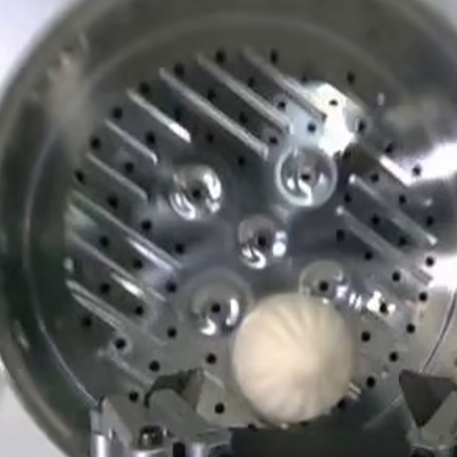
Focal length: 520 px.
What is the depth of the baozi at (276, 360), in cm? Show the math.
Actual size ≈ 7.9 cm
Opposite edges: (231, 369), (355, 345)
Size in pixels = √((355 − 231)² + (369 − 345)²) = 126 px
Distance from the camera = focal length × actual size / size in pixels = 520 × 7.9 / 126 = 32.6 cm
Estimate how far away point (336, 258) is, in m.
0.343
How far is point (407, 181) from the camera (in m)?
0.355
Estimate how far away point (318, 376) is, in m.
0.303
